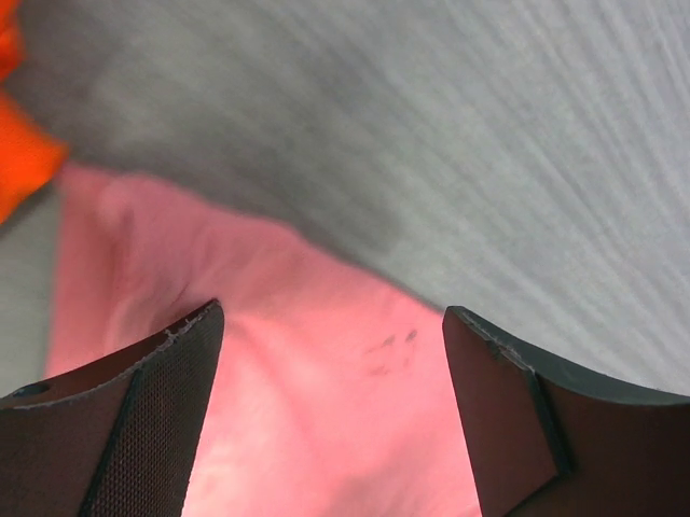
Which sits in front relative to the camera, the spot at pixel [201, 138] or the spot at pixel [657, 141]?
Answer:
spot at pixel [201, 138]
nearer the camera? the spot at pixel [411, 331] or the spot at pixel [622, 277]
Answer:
spot at pixel [411, 331]
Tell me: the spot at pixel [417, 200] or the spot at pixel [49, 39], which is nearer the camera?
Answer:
spot at pixel [49, 39]
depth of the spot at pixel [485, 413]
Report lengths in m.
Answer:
0.108
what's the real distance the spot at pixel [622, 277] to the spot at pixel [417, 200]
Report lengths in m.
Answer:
0.144
